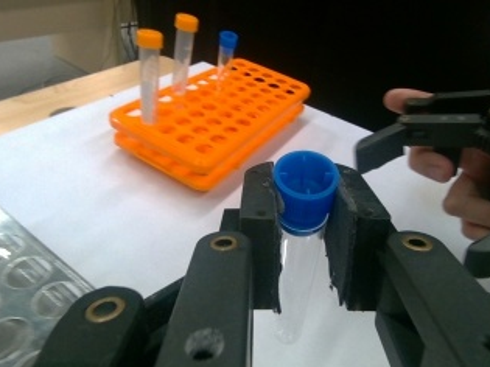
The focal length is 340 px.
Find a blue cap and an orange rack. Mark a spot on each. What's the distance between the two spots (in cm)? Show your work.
Blue cap: pixel (307, 176), depth: about 10.9 cm
Orange rack: pixel (220, 120), depth: about 35.5 cm
Gap in the image plane: about 8.9 cm
Depth gap = 35.5 - 10.9 = 24.6 cm
Distance = sqrt(gap in the image plane^2 + depth gap^2) = sqrt(8.9^2 + 24.6^2) = 26.2 cm
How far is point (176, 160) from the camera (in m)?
0.31
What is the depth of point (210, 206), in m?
0.33
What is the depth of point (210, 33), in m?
1.30
